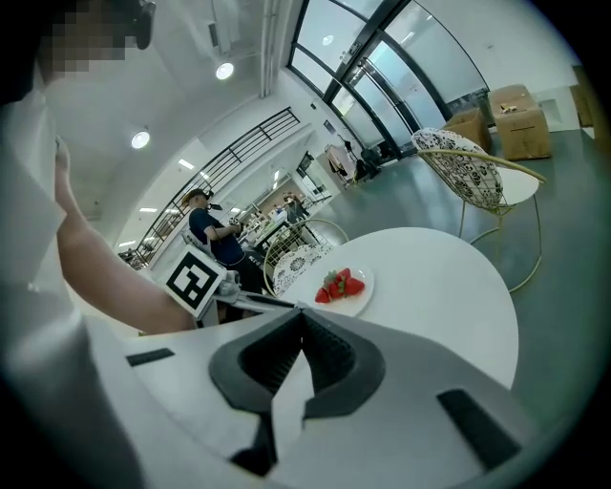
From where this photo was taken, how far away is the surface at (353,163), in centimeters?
The depth is 373 cm.
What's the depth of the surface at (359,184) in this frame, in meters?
Close to 3.96 m.
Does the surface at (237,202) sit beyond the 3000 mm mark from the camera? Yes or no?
Yes
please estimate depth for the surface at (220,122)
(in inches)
Maybe 145 in.
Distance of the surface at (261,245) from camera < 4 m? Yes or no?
Yes
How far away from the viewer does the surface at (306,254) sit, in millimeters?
About 920 mm from the camera.
